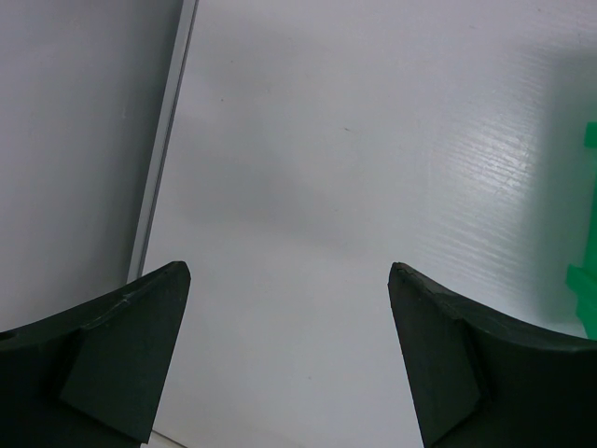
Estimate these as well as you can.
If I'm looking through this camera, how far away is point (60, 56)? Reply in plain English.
The camera is separated from point (60, 56) by 0.245 m.
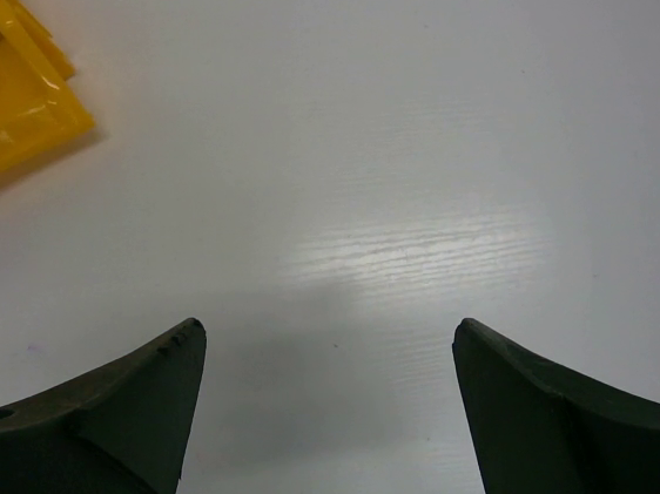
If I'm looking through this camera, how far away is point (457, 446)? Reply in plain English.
The camera is separated from point (457, 446) by 0.293 m.
